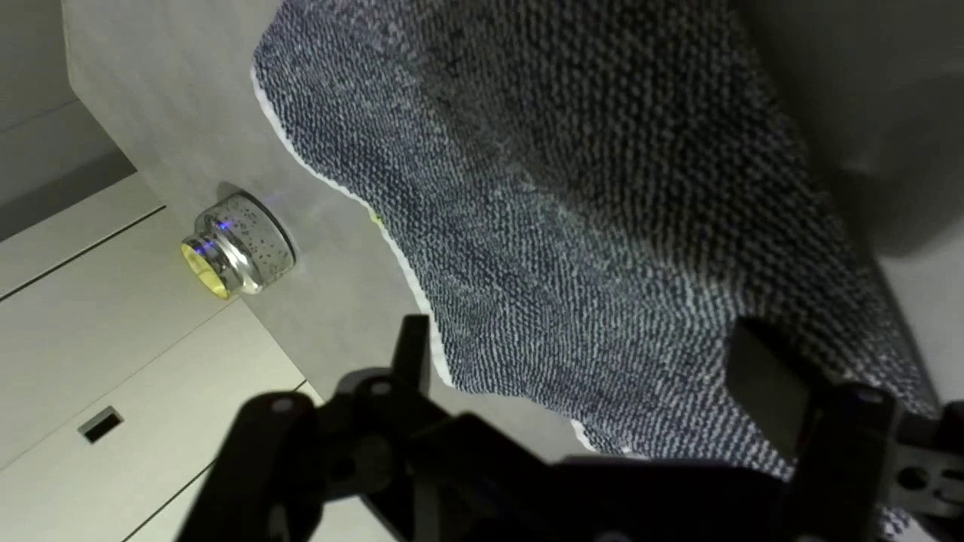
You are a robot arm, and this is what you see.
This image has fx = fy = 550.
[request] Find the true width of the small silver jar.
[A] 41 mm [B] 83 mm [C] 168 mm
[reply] [B]
